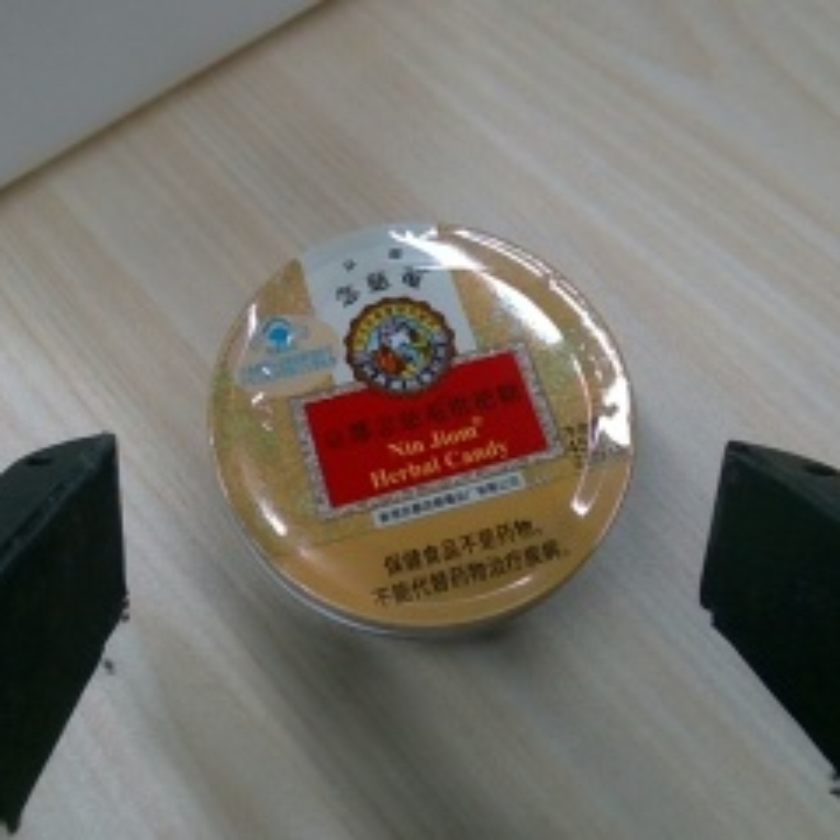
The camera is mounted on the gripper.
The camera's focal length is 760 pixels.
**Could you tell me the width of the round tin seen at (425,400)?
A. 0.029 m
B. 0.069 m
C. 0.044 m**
B

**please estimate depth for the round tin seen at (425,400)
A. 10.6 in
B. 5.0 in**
B

